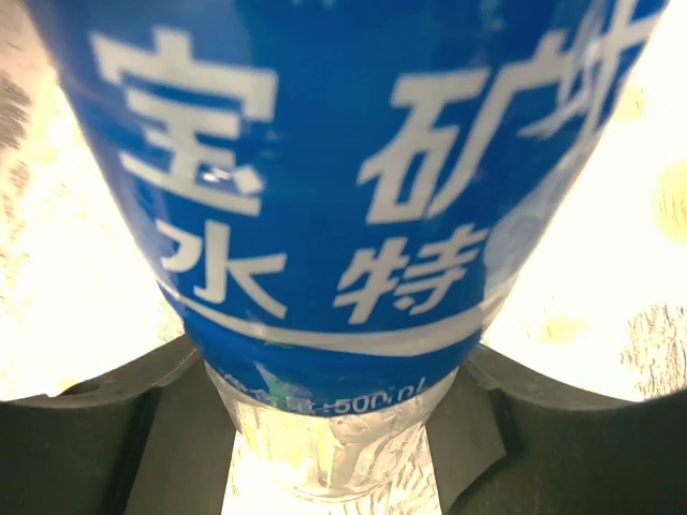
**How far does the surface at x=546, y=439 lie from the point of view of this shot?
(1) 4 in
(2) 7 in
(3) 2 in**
3

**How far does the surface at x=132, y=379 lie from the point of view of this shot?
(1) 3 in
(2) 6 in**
1

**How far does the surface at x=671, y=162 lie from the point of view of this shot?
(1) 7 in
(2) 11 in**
1

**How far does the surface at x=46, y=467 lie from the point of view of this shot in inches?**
2 in

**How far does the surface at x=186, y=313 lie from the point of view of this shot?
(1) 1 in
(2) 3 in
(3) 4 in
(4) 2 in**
2

